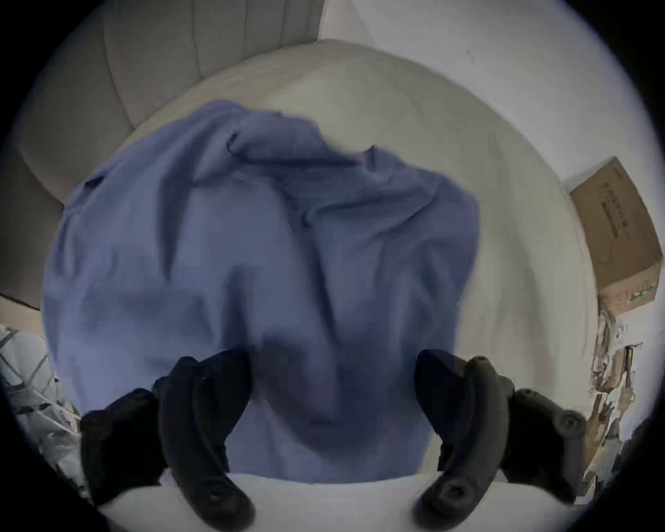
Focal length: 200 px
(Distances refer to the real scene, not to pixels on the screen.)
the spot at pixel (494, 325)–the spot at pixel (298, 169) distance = 20.9 cm
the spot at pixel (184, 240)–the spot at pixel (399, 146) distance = 22.0 cm
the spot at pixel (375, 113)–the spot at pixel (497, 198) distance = 19.6 cm
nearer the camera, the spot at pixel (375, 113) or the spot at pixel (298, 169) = the spot at pixel (298, 169)
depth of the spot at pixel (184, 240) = 10.4 cm
